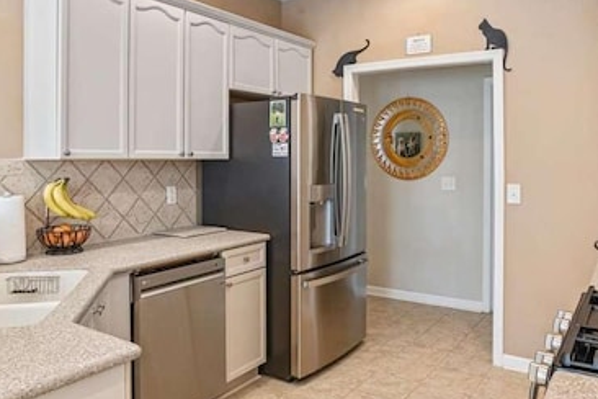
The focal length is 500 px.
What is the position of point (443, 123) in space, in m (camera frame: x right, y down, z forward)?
(1.35, -0.72, 4.68)

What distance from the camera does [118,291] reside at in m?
2.29

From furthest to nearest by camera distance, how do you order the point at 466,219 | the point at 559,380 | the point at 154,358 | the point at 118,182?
1. the point at 466,219
2. the point at 118,182
3. the point at 154,358
4. the point at 559,380

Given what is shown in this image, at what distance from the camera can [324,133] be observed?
3135 mm

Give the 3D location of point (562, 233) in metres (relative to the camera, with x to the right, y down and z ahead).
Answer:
(1.64, 0.20, 3.18)

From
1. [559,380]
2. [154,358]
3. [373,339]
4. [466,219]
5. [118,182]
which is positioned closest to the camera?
[559,380]

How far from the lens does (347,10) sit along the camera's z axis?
12.8 ft

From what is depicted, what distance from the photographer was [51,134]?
7.94 ft

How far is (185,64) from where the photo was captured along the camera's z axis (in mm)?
2967

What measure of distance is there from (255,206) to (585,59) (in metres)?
2.23

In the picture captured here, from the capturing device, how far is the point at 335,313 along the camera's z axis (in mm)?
3383

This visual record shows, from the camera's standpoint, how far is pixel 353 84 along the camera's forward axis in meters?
3.94

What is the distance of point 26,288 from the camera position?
2.16m

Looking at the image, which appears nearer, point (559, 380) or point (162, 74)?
point (559, 380)

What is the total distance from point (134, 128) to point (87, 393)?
1.75 metres

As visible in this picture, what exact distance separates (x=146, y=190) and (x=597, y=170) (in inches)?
109

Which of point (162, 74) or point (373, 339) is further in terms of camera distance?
point (373, 339)

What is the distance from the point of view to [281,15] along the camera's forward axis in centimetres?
429

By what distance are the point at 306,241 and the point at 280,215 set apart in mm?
225

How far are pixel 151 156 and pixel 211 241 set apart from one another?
0.60 metres

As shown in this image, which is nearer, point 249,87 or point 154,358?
point 154,358

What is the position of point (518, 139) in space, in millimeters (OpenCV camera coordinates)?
(1440, -398, 3286)

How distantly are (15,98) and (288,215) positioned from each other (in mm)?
1604
